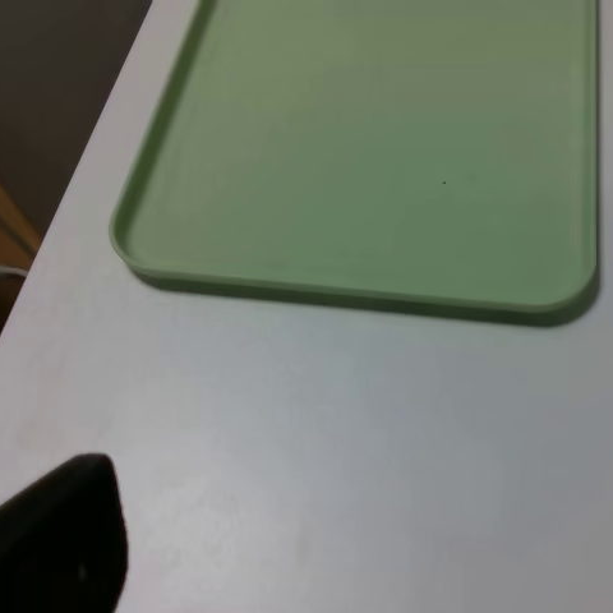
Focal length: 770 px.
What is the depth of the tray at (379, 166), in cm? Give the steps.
Real size ~ 26.9 cm
Opposite edges: (138, 160), (598, 162)
Size in pixels = sqrt((598 - 138)**2 + (162 - 160)**2) = 460 px
Depth = focal length * real size / size in pixels = 770 * 26.9 / 460 = 45.0 cm
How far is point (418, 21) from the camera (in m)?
0.522
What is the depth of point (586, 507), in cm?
35.4
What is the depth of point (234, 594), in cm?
33.7
